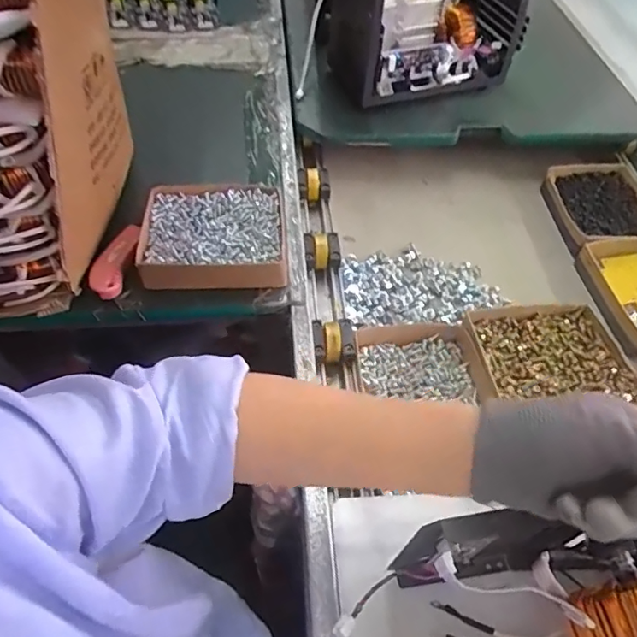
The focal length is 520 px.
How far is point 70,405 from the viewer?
30.8 cm

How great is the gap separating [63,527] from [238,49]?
89.4 centimetres

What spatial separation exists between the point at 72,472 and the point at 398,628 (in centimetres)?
28.9

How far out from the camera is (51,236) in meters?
0.539

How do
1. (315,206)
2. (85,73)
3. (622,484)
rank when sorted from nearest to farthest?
(622,484), (85,73), (315,206)

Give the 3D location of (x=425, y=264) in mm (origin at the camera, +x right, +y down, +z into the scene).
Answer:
(153, -77, 746)

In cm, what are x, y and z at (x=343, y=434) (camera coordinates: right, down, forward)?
(1.6, 7.7, 33.9)

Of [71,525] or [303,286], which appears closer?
[71,525]

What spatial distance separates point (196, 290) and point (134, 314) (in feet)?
0.246

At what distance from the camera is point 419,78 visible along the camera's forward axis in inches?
33.61

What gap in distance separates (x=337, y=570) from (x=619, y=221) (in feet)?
2.226

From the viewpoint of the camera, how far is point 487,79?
2.926 feet

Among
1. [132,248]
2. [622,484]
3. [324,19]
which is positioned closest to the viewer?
[622,484]

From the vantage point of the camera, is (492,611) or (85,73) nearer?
(492,611)

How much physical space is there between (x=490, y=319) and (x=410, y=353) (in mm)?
113

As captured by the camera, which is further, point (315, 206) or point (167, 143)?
point (167, 143)

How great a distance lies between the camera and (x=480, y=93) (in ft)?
2.971

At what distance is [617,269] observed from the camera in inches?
29.61

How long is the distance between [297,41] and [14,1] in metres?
0.629

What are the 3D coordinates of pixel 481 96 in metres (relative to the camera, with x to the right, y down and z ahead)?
(0.283, -0.385, 0.909)

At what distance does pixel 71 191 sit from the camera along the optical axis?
23.86 inches

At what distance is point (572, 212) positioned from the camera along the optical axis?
2.661ft

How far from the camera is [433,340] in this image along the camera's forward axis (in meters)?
0.641
